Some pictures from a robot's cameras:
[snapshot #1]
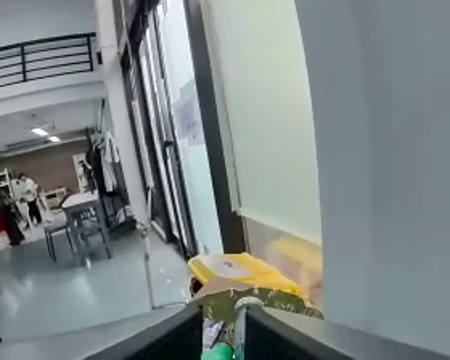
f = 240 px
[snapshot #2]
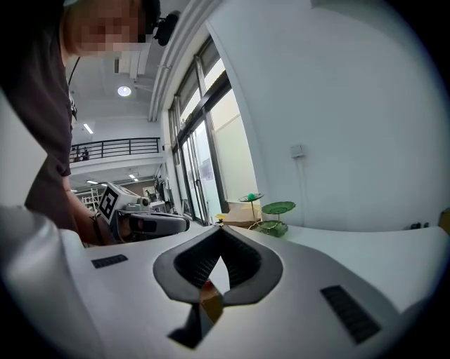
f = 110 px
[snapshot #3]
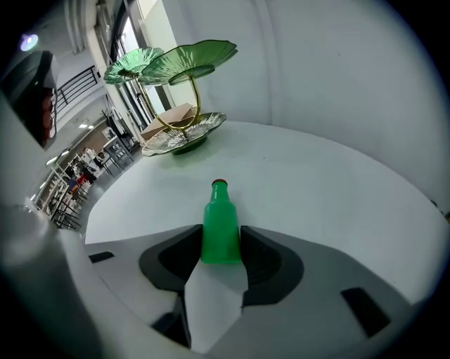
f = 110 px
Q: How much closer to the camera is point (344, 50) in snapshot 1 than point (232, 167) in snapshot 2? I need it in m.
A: 1.33 m
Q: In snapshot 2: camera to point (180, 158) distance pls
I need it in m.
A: 3.22 m
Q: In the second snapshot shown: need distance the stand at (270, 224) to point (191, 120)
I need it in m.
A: 2.48 m
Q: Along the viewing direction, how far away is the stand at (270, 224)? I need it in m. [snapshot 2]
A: 0.65 m
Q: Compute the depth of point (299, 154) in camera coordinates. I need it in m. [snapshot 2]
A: 0.59 m
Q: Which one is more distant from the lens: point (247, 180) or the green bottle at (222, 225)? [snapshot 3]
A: Point (247, 180)
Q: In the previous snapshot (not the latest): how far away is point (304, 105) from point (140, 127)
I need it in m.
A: 6.14 m
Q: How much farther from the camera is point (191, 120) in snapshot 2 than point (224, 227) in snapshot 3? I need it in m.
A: 2.12 m
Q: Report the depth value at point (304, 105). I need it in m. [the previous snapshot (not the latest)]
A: 0.50 m
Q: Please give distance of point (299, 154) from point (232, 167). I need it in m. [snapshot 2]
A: 1.09 m
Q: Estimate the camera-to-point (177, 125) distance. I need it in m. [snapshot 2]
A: 3.38 m
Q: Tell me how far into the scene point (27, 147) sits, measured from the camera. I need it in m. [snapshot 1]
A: 4.07 m
